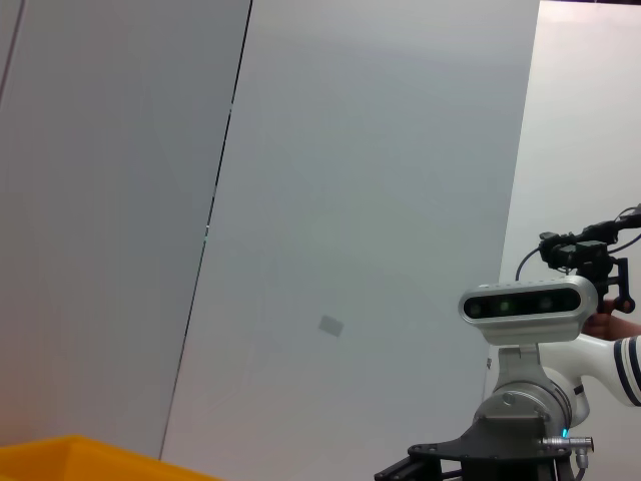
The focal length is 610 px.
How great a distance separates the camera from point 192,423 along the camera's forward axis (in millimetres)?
805

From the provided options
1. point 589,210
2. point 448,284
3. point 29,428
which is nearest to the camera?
point 29,428

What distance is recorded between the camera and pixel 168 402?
806 mm

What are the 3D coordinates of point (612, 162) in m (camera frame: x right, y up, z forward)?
(0.723, 0.195, 1.494)

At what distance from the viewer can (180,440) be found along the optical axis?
80.6cm

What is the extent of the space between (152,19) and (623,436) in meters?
1.337

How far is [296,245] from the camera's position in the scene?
81.0 cm

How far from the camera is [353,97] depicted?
2.694 ft

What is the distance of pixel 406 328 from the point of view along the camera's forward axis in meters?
0.770

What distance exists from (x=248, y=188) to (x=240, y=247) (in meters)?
0.081

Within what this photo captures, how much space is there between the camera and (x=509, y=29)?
79.7 centimetres

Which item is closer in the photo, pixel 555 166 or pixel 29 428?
pixel 29 428

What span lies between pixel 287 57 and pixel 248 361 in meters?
0.419

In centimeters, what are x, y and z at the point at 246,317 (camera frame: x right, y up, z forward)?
(-8.9, -9.8, 81.0)

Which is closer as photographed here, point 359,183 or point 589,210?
point 359,183

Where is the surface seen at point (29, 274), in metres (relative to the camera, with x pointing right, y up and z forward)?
(-0.241, -0.026, 0.524)

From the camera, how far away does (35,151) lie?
512mm

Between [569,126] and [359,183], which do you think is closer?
[359,183]

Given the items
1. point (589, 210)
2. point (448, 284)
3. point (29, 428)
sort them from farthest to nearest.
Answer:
point (589, 210) → point (448, 284) → point (29, 428)

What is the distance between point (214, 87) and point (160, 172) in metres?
0.166

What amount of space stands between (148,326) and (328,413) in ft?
0.814

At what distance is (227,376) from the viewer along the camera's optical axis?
80.4 cm

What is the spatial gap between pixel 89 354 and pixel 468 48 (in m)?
0.591
